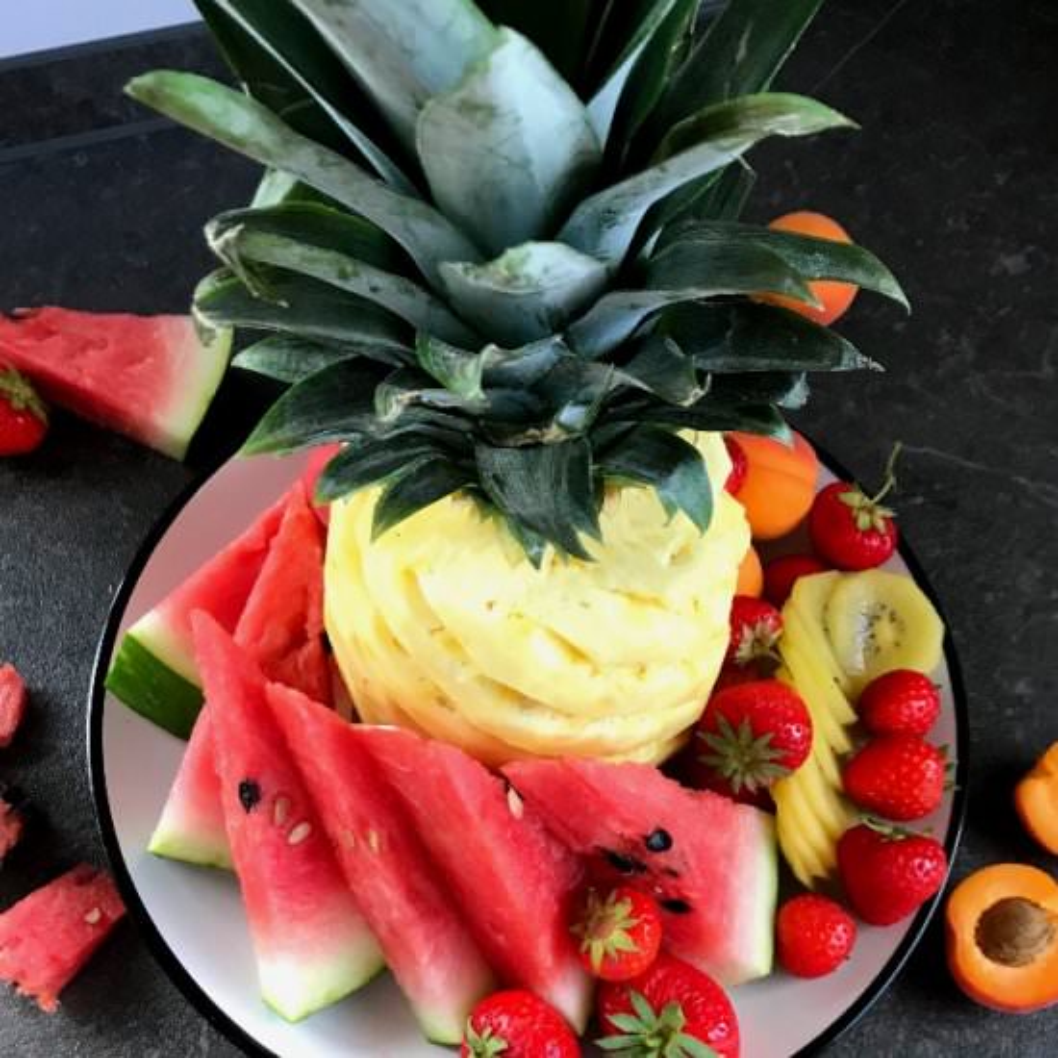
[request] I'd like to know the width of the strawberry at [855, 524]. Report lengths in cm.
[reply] Approx. 3.1 cm
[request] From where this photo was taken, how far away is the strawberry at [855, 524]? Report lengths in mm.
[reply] Approx. 726 mm
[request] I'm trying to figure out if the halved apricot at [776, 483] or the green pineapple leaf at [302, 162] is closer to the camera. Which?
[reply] The green pineapple leaf
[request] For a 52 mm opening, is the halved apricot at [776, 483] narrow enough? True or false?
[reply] True
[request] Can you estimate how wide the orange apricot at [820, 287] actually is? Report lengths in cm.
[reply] Approx. 4.2 cm
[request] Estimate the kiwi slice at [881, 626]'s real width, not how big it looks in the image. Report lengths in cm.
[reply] Approx. 4.1 cm
